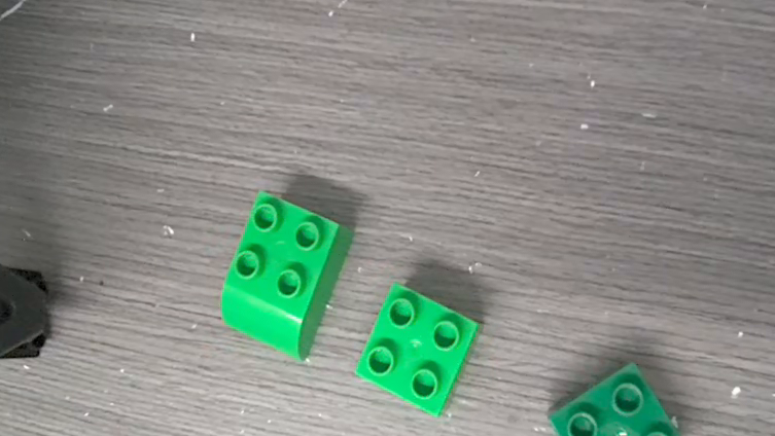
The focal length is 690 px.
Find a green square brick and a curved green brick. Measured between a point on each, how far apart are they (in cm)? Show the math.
Green square brick: pixel (617, 431), depth ≈ 21.4 cm
Curved green brick: pixel (287, 260), depth ≈ 23.7 cm
Gap across the image ≈ 11.8 cm
Depth gap = 23.7 - 21.4 = 2.3 cm
Total distance = sqrt(gap across the image^2 + depth gap^2) = sqrt(11.8^2 + 2.3^2) = 12.0 cm
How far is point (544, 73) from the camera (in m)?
0.24
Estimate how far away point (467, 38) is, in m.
0.25
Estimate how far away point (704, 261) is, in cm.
23.0
